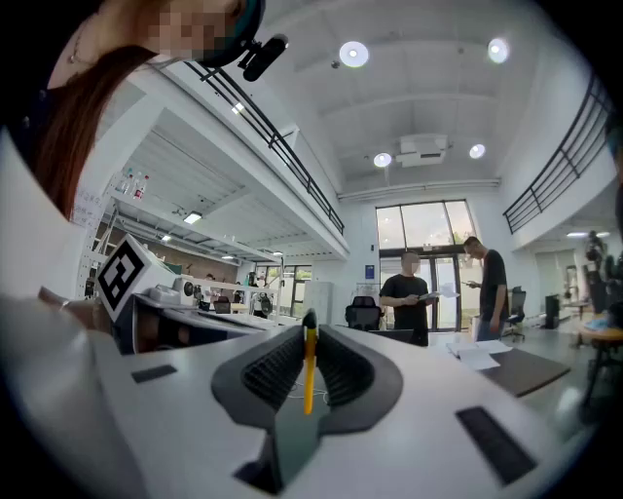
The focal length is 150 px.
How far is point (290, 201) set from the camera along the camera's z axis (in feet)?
7.09

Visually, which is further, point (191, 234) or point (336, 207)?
point (336, 207)

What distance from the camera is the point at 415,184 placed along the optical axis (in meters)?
4.00

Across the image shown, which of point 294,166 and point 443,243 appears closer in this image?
point 294,166

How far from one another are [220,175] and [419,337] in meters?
3.10

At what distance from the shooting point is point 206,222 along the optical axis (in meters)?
3.07

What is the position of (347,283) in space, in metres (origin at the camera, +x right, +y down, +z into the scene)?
(1.086, 1.042, 4.455)

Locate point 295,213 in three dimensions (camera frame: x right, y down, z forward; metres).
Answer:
(-0.268, -0.572, 2.295)

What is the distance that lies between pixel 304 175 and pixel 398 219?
3.56 meters

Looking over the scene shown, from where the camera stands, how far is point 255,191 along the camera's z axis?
182.3 cm

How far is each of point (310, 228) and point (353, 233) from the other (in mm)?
2582

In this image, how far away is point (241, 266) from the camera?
20.431 ft

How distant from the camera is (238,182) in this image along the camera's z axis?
6.396ft

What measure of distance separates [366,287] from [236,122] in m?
4.57

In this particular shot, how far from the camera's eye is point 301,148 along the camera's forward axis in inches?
128.80

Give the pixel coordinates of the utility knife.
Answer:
[308,372]

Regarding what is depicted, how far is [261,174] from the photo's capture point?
166.4 centimetres

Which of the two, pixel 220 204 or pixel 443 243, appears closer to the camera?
pixel 220 204
